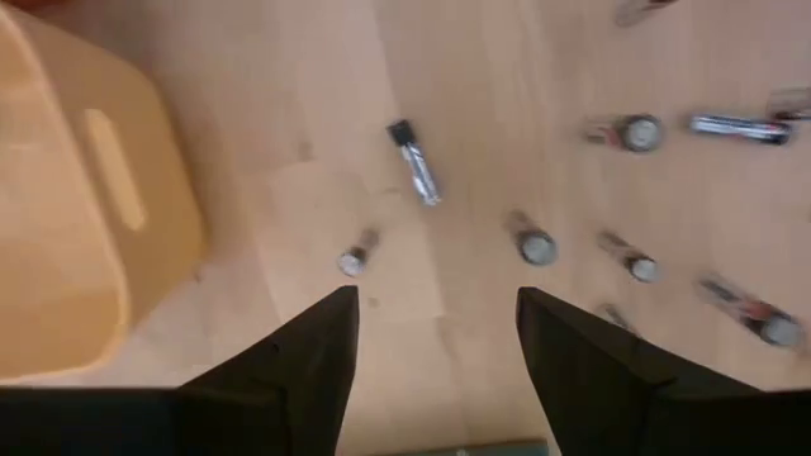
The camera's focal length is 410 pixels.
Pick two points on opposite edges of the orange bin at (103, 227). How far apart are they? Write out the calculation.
Real span ≈ 12.3 cm
Edges: (102, 51), (102, 361)
Apparent span = 361 − 51 = 310 px
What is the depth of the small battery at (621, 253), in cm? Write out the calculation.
Real span ≈ 3.4 cm
Edges: (599, 237), (657, 278)
Apparent span = √((657 − 599)² + (278 − 237)²) = 71 px
Depth = focal length × real span / apparent span = 410 × 3.4 / 71 = 19.6 cm
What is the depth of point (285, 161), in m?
0.210
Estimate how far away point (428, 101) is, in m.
0.198
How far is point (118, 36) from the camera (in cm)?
20.1
